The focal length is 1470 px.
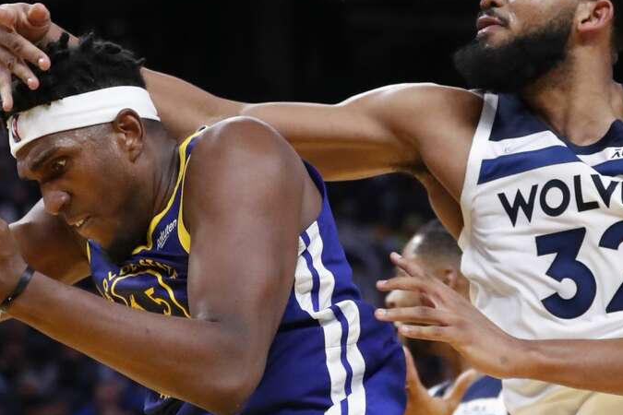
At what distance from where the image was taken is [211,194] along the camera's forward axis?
2.86 meters

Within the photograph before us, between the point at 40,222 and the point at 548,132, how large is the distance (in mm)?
1275

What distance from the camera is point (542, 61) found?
3.68 m

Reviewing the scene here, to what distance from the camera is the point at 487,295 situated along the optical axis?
3579 millimetres

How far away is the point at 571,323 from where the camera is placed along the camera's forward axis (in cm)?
337

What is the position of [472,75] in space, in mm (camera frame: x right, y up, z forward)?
(410, 338, 3761)

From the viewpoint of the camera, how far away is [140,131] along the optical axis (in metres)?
3.12

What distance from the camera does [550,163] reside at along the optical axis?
3501mm

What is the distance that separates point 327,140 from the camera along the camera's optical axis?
3.76 m

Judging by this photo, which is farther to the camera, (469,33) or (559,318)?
(469,33)

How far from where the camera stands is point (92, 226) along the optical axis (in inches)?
124

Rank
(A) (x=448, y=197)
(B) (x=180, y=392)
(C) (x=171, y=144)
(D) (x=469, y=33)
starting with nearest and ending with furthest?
1. (B) (x=180, y=392)
2. (C) (x=171, y=144)
3. (A) (x=448, y=197)
4. (D) (x=469, y=33)

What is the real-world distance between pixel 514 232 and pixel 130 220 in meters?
0.95

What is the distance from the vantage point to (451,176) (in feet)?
11.9

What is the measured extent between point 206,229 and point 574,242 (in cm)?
101

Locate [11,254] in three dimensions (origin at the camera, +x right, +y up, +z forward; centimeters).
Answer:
(-53, -8, 258)

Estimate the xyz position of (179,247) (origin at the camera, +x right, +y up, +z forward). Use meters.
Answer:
(-0.27, -0.08, 3.03)

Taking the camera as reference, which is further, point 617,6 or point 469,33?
point 469,33

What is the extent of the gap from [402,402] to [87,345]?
0.79 metres

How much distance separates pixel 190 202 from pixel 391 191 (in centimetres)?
1497

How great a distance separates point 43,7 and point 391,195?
1442 cm

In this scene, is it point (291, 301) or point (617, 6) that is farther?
point (617, 6)

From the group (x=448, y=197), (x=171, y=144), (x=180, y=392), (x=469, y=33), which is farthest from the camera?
(x=469, y=33)
